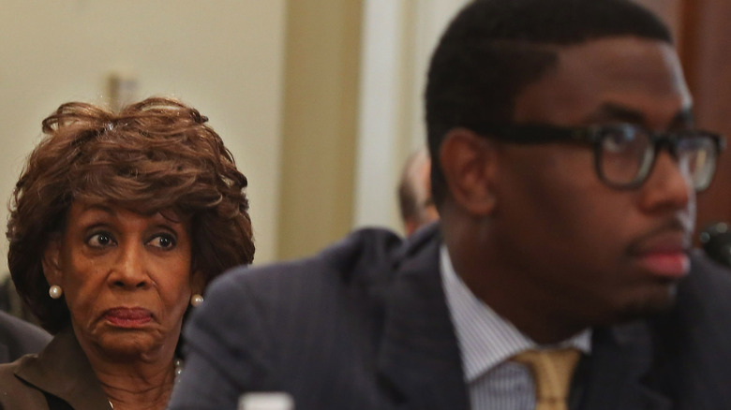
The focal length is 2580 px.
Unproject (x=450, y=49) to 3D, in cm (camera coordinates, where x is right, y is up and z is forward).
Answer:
(11, 21, 340)

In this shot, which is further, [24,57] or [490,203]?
[24,57]

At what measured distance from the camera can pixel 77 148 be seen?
17.5 feet

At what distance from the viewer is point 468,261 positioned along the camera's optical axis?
132 inches

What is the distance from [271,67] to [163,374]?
4.58 metres

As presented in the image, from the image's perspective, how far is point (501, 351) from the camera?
3273 millimetres

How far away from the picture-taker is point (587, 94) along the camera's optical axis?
312 centimetres

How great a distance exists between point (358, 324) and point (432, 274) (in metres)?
0.14

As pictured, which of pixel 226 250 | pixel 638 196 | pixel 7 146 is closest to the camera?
pixel 638 196

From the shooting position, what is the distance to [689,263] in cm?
339

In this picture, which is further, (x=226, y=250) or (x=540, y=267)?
(x=226, y=250)

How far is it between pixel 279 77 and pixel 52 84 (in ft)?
3.13

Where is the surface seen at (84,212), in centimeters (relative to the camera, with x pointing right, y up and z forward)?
(-58, -2, 529)

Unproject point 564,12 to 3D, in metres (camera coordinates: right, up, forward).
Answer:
(0.25, 0.24, 3.23)

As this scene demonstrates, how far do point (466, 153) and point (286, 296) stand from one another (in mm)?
315

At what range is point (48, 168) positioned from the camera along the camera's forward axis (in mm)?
5328

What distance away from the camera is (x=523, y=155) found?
319 centimetres

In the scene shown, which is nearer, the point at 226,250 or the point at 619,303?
the point at 619,303

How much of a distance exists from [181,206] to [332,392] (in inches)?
82.1

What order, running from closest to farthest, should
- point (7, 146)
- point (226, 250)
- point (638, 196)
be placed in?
point (638, 196), point (226, 250), point (7, 146)

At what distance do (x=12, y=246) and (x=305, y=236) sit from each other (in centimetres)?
431

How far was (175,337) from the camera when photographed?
5.43 m

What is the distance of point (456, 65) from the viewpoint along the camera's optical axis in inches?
133
